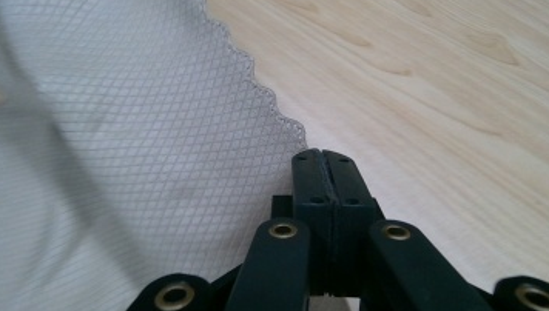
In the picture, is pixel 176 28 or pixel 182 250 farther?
pixel 176 28

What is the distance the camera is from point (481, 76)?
21.1 cm

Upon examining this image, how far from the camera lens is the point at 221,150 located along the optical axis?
0.416 feet

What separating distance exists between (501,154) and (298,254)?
0.17 metres

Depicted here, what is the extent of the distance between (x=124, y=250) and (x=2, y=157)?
83 millimetres

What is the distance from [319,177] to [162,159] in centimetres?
6.4

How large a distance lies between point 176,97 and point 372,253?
0.339ft

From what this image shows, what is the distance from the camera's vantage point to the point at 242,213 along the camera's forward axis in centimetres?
11.9

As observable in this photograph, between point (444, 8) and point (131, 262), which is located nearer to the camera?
point (131, 262)

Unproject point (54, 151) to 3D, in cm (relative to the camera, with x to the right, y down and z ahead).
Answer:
(-10.6, -0.2, 16.7)

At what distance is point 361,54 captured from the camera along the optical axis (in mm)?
218

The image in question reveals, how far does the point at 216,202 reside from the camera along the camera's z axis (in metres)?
0.12

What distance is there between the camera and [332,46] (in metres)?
0.22

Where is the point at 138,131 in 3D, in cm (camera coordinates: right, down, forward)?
(-5.2, -0.9, 13.2)

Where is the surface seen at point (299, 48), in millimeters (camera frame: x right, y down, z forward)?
(17, -70, 220)

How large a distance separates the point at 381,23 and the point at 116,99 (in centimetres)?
18.2

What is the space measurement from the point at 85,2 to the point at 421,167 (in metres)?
0.18

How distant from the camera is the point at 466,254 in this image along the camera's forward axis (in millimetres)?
155

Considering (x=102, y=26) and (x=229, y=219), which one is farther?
(x=102, y=26)

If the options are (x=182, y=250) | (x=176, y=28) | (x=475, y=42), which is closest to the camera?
(x=182, y=250)

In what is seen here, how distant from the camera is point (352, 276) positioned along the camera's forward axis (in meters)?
0.08

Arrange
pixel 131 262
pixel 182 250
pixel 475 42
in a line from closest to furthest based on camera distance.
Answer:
1. pixel 182 250
2. pixel 131 262
3. pixel 475 42

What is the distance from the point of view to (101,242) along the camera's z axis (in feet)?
0.49
